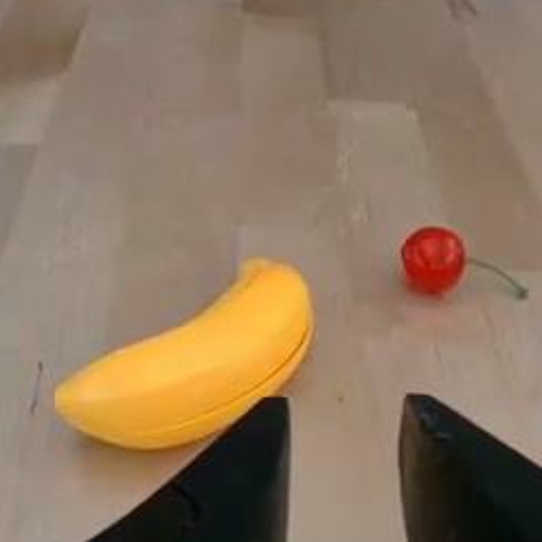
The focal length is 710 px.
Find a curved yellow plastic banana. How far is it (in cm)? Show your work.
Location: (189, 358)
Endpoints: (92, 438), (311, 296)
Apparent size = √((311 − 92)² + (438 − 296)²) = 261 px
True size ≈ 8.4 cm
Depth = focal length × true size / apparent size = 710 × 8.4 / 261 = 22.9 cm
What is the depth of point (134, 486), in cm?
21.5
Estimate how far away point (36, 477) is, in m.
0.21
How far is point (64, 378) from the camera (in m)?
0.24
